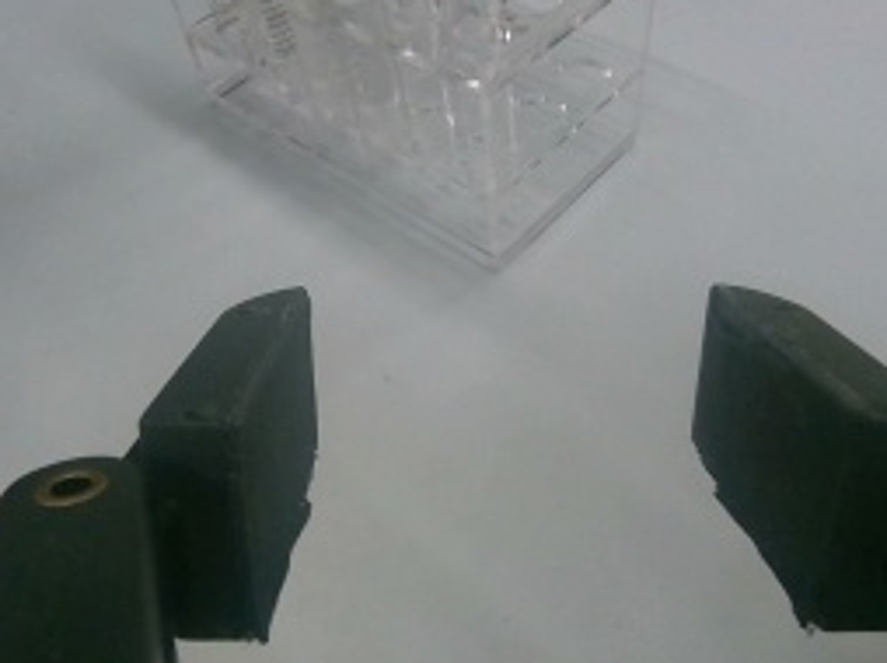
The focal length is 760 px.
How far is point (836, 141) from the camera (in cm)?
27.2
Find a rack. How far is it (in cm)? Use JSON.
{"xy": [431, 40], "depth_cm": 20.7}
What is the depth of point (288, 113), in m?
0.302
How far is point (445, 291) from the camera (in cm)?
24.6
